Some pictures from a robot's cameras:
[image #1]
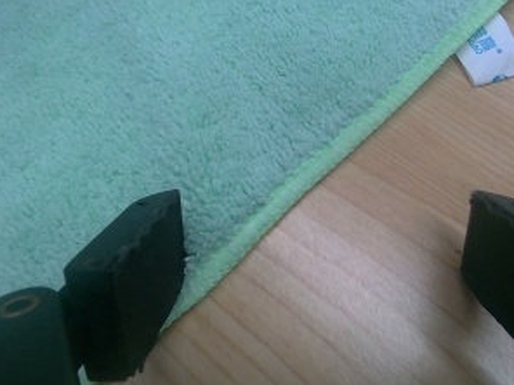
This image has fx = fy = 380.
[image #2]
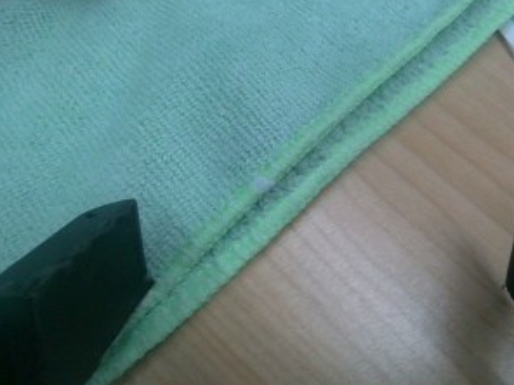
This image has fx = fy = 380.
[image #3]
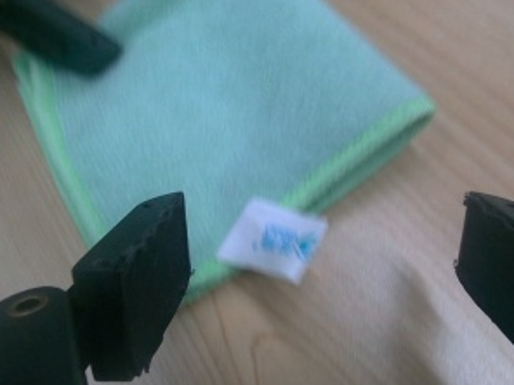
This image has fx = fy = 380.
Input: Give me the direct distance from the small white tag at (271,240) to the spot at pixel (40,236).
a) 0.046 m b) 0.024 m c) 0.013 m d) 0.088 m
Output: d
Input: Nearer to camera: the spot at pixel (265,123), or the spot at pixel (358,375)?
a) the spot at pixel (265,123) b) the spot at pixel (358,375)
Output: b
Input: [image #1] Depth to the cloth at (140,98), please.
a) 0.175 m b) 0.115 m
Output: b
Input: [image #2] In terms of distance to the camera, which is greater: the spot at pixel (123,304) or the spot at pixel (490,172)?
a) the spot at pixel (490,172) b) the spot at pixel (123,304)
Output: a
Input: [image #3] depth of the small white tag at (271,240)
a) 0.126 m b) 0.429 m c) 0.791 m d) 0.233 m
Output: a
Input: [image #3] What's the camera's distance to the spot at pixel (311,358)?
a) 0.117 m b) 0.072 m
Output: a
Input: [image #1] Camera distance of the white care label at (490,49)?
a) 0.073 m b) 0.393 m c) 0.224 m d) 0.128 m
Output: d
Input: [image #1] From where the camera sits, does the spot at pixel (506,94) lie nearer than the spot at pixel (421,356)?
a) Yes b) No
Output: b
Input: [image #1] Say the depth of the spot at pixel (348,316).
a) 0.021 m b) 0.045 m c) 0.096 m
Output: c
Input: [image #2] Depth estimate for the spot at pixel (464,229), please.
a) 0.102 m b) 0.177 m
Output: a
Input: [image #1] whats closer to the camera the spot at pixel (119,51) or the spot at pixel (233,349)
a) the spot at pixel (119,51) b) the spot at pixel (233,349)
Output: b
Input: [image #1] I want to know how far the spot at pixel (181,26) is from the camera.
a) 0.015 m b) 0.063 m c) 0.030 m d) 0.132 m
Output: d
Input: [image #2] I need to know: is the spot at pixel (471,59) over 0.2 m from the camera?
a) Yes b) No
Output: b
